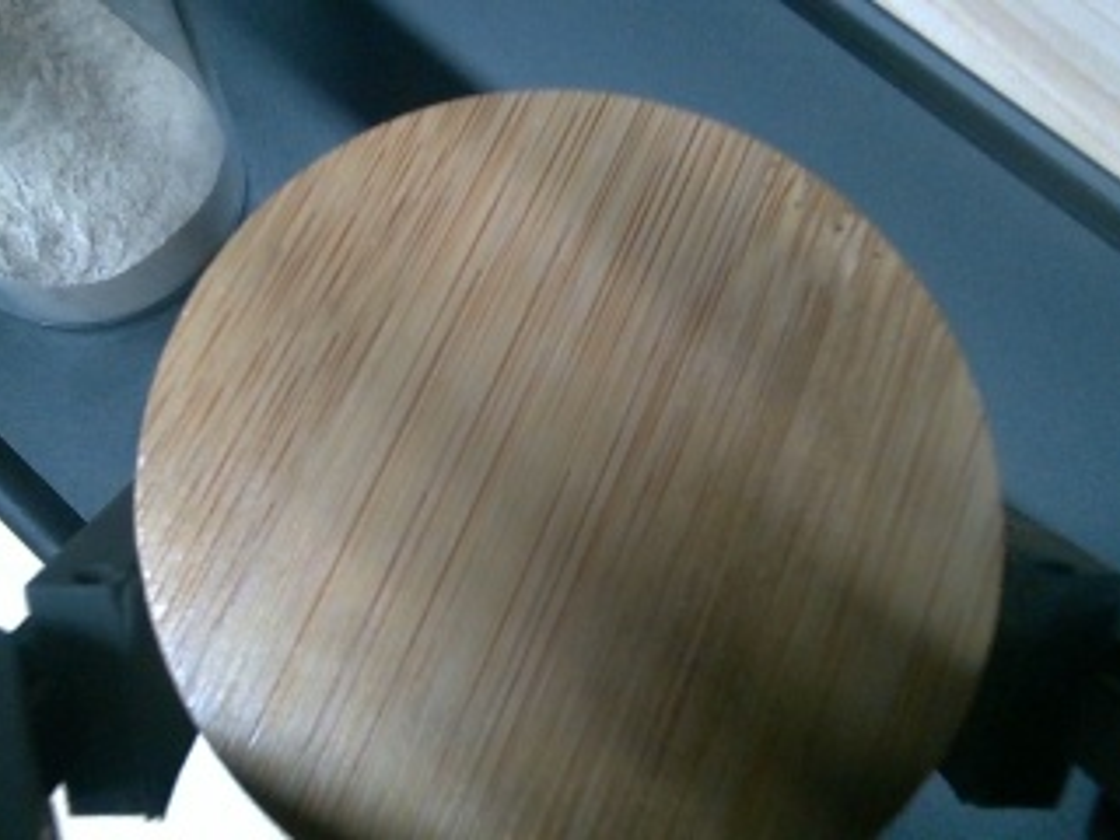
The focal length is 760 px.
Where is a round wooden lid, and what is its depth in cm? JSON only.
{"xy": [568, 484], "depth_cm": 5.6}
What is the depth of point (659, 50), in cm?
16.9
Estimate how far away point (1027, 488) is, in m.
0.15
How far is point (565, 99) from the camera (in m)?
0.06
